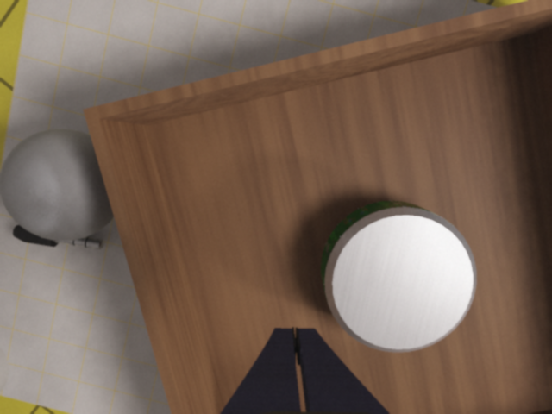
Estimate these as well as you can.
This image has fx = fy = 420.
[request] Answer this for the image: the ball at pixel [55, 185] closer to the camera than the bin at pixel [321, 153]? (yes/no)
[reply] yes
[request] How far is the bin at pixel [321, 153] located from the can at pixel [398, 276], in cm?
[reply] about 8.6 centimetres
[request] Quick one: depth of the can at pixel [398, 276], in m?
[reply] about 0.231 metres
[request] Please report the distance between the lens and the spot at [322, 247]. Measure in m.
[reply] about 0.266 metres
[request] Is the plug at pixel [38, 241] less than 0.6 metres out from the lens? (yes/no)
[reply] yes
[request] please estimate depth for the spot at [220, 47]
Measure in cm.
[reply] about 25.2 centimetres
